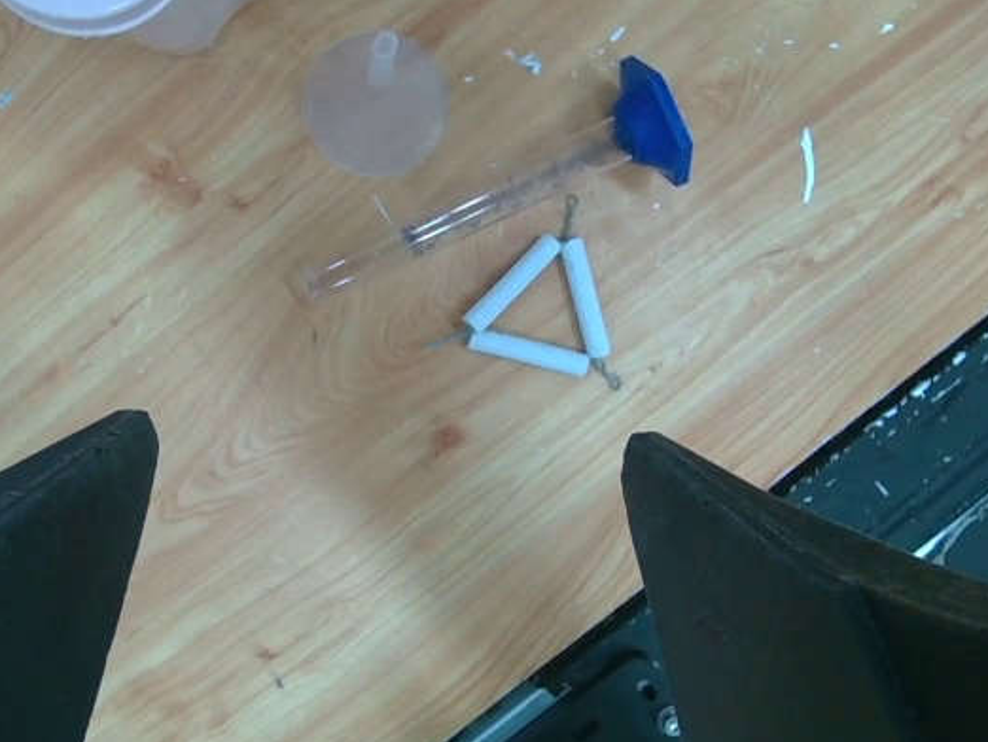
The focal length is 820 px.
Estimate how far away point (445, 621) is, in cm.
38.2
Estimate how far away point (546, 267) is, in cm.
37.1
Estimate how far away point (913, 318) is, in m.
0.381
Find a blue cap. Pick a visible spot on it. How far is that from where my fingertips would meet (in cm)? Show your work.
Where the fingertips would meet: at (385, 438), depth: about 14.9 cm
Blue cap: at (650, 123), depth: about 33.3 cm
Forward = object depth - fingertip depth = 33.3 - 14.9 = 18.4 cm
Right of the fingertips: about 10.7 cm
Down from the fingertips: about -10.5 cm
Straight-line distance = sqrt(forward^2 + right^2 + down^2) = sqrt(18.4^2 + 10.7^2 + (-10.5)^2) = 23.7 cm
